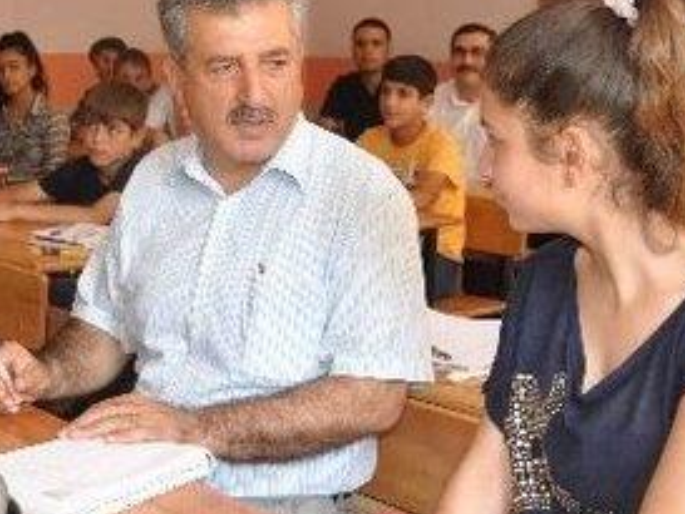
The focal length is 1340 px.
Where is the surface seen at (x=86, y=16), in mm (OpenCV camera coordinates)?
(-1444, -1363, 7431)

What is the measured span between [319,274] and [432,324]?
70 cm

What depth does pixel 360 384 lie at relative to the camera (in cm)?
188

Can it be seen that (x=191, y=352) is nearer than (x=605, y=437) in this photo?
No

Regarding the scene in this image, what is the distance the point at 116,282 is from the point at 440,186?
2507 mm

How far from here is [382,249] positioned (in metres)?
1.91

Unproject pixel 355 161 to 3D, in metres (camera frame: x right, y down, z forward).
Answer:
(0.02, -0.14, 1.98)

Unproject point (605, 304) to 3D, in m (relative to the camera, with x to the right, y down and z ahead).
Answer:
(0.27, 0.05, 1.42)

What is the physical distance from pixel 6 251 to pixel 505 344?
210cm

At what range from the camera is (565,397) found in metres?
1.42

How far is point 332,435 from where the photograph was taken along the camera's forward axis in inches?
72.8

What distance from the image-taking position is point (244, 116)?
1.90 metres

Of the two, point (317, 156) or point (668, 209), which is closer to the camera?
point (668, 209)

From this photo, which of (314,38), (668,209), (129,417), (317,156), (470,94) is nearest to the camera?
(668,209)

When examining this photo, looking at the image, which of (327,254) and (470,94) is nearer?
(327,254)

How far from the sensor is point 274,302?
1895mm

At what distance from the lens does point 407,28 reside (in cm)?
734

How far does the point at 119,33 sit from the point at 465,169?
308 centimetres

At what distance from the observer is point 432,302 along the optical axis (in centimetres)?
438

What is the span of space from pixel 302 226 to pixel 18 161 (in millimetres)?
4236

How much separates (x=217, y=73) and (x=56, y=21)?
5.68 m

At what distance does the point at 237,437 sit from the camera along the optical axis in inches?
70.5

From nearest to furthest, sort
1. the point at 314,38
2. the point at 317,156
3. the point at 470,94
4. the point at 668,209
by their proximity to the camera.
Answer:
the point at 668,209 → the point at 317,156 → the point at 470,94 → the point at 314,38
